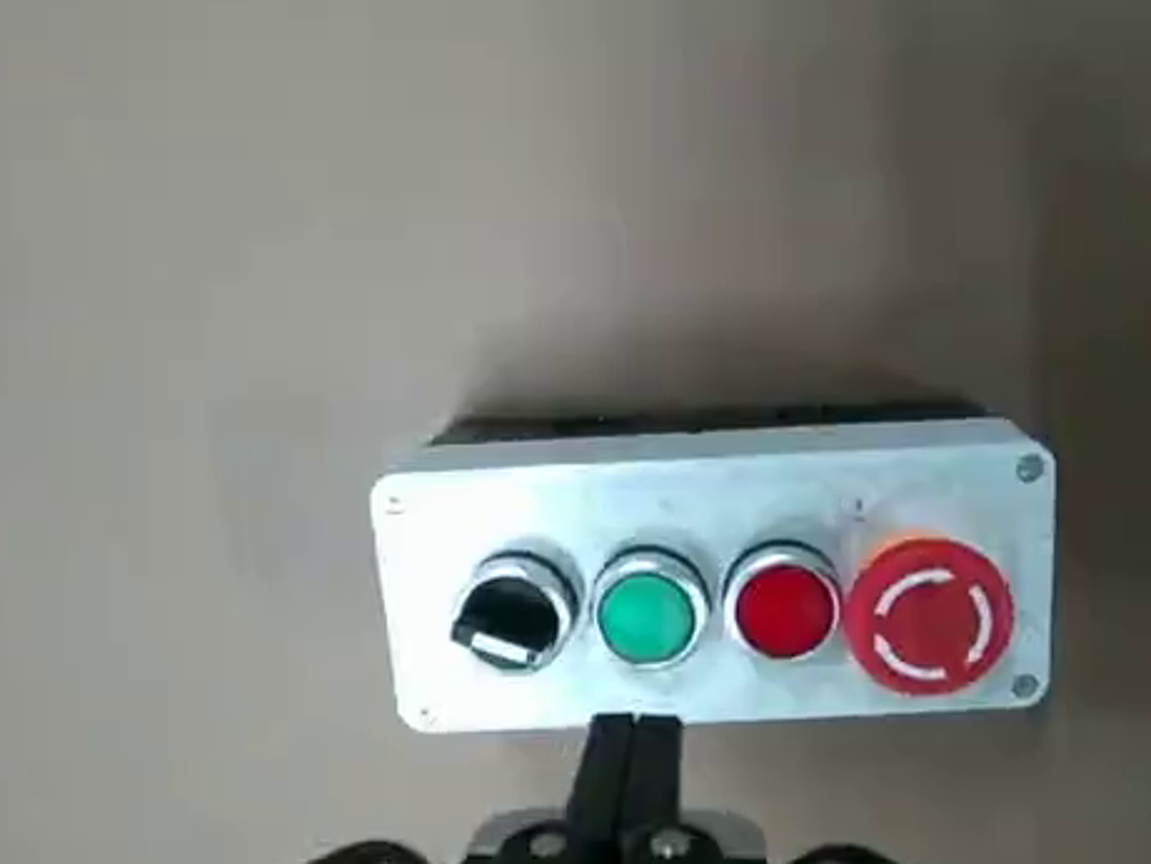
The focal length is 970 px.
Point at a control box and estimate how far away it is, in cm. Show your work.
Position in the image: (812, 565)
Opposite edges: (380, 581), (1051, 556)
Size in the image = sqrt((1051 - 380)^2 + (581 - 556)^2) = 671 px
Actual size: about 16.8 cm
Depth = focal length * actual size / size in the image = 970 * 16.8 / 671 = 24.3 cm
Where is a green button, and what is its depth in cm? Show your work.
Position in the image: (645, 615)
Opposite edges: (614, 586), (680, 651)
Size in the image = sqrt((680 - 614)^2 + (651 - 586)^2) = 93 px
Actual size: about 2.3 cm
Depth = focal length * actual size / size in the image = 970 * 2.3 / 93 = 24.0 cm
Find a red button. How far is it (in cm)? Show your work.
Position in the image: (927, 615)
Opposite edges: (845, 618), (1012, 618)
Size in the image = 1012 - 845 = 167 px
Actual size: about 3.8 cm
Depth = focal length * actual size / size in the image = 970 * 3.8 / 167 = 22.1 cm
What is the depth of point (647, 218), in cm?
28.8
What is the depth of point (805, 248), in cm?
28.9
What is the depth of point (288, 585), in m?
0.319
